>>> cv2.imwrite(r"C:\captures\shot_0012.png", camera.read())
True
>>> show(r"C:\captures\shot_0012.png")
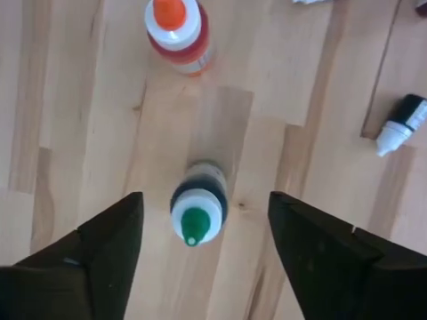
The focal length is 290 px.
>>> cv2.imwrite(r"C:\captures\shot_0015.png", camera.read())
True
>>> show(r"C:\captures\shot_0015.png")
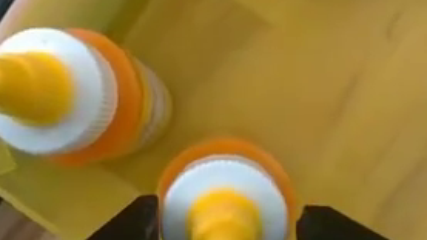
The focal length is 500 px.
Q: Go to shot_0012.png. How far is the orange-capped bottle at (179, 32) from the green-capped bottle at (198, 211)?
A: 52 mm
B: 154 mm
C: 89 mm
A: C
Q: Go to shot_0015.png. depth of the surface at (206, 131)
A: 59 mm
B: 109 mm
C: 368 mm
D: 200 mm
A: D
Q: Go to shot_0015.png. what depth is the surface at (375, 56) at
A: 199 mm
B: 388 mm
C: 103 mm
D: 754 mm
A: A
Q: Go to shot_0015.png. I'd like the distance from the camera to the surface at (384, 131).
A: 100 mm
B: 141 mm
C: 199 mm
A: C
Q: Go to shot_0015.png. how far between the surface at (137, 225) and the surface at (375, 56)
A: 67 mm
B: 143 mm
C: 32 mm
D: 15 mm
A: B
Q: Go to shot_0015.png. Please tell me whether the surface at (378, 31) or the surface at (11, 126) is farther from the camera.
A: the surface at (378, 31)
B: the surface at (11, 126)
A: A
